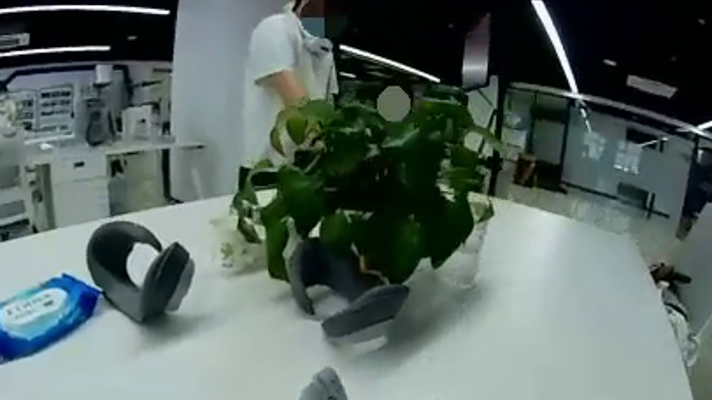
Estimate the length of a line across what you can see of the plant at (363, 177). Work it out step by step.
True size ≈ 21.6 cm
Opposite edges: (363, 104), (363, 271)
Size in the image = 271 − 104 = 167 px
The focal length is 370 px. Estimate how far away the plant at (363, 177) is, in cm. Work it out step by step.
Distance from the camera = focal length × true size / size in the image = 370 × 21.6 / 167 = 47.9 cm
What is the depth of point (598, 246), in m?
0.949
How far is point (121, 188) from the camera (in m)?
3.432
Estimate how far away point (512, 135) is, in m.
6.009
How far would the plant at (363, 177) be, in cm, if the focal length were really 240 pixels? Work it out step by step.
Distance from the camera = focal length × true size / size in the image = 240 × 21.6 / 167 = 31.0 cm
